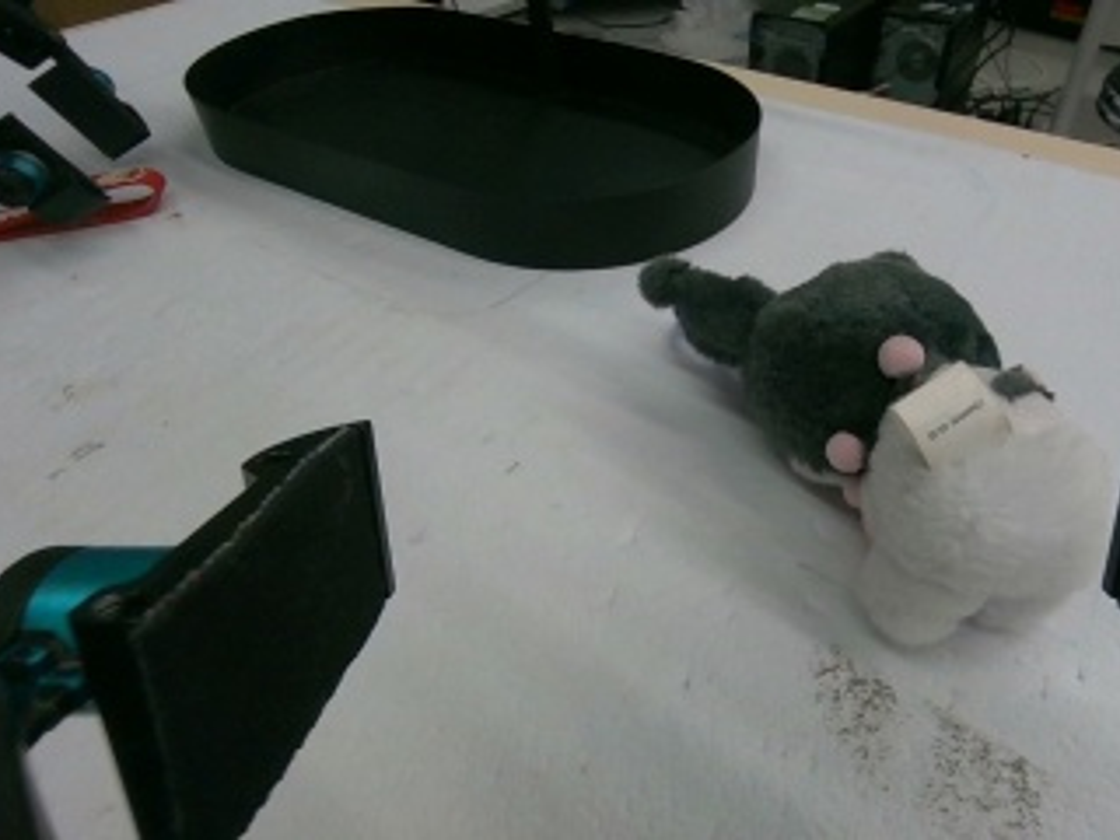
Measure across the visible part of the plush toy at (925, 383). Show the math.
Real span ~ 5.7 cm
Edges: (801, 471), (993, 336)
Span in pixels = sqrt((993 - 801)**2 + (471 - 336)**2) = 235 px
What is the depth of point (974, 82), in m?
1.910
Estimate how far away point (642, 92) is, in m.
0.384
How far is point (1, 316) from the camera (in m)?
0.272
